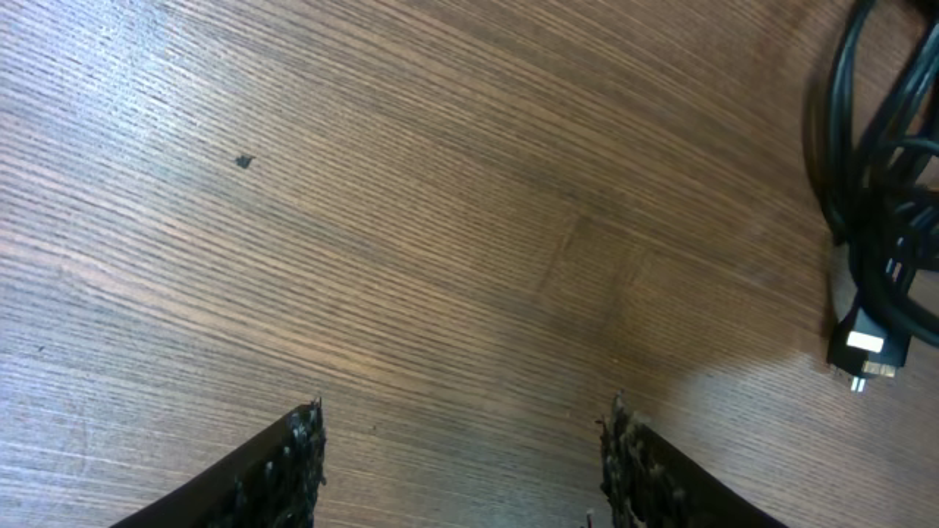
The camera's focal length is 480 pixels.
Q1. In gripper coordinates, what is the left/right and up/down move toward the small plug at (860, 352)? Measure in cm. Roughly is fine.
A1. 20 to the right, then 7 down

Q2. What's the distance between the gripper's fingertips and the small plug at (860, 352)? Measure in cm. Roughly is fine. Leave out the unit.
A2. 25

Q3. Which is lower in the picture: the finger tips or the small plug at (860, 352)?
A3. the finger tips

